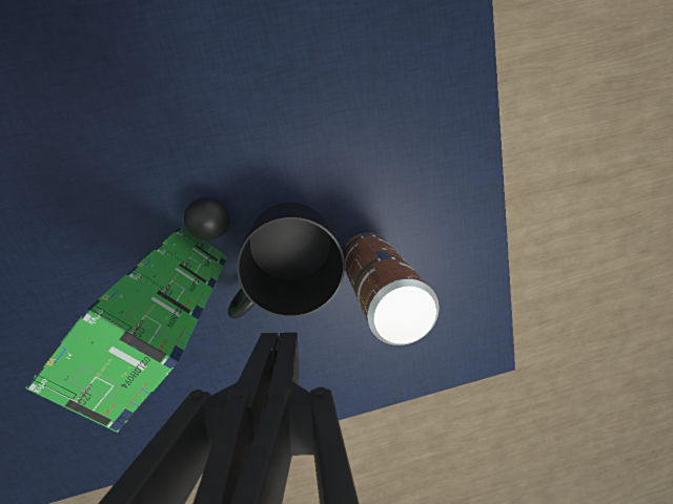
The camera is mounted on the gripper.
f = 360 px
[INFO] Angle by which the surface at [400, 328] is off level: 0°
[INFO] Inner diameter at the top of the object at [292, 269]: 0.084 m
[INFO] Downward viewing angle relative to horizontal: 70°
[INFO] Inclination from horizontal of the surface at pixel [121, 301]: 90°
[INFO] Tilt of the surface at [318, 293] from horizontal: 89°
